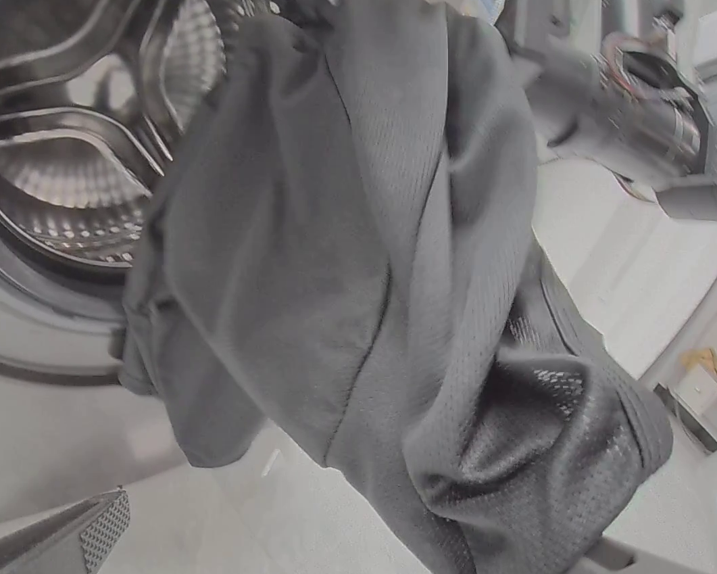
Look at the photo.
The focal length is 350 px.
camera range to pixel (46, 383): 0.206 metres
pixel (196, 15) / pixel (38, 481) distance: 0.613 metres
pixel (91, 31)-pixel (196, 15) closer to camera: pixel (91, 31)
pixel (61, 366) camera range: 0.212 metres
